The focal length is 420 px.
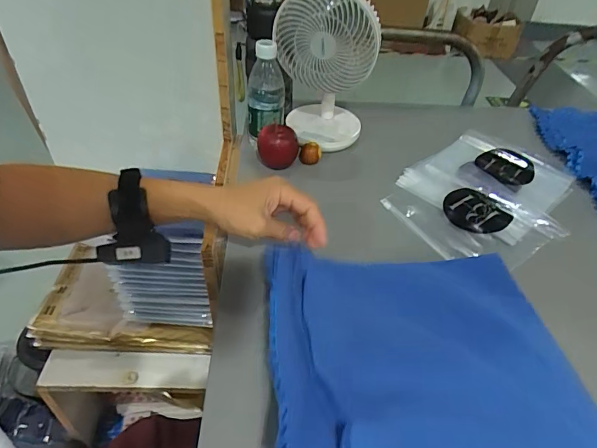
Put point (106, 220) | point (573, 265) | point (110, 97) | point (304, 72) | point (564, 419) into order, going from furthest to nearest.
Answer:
point (110, 97) → point (304, 72) → point (573, 265) → point (106, 220) → point (564, 419)

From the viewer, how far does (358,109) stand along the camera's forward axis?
85.5 cm

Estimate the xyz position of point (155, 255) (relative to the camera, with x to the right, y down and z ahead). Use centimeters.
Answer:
(-15.0, 3.3, 44.7)

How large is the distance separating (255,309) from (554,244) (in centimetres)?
41.0

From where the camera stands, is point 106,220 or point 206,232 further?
point 206,232

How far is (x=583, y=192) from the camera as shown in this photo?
0.67 m

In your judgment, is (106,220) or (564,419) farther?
(106,220)

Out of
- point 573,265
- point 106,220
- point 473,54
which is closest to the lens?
point 106,220

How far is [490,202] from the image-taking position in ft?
1.99

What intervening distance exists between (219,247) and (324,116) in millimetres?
326

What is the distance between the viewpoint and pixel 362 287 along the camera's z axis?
1.522ft

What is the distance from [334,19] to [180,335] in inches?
24.90

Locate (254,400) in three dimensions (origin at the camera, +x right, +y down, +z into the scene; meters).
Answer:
(-0.043, 0.174, 0.418)

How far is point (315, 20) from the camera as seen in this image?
1.940 feet

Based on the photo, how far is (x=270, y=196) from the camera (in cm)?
45.6

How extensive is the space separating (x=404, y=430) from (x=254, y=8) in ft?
2.02

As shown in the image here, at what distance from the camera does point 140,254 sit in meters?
0.45

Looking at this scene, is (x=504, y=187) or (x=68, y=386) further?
(x=68, y=386)

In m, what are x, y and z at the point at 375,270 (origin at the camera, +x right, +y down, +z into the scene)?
(0.092, 0.056, 0.500)

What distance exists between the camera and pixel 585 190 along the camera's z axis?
667mm

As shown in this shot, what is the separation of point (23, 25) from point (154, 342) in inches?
22.94

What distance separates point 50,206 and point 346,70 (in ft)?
1.42

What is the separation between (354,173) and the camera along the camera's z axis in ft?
2.35
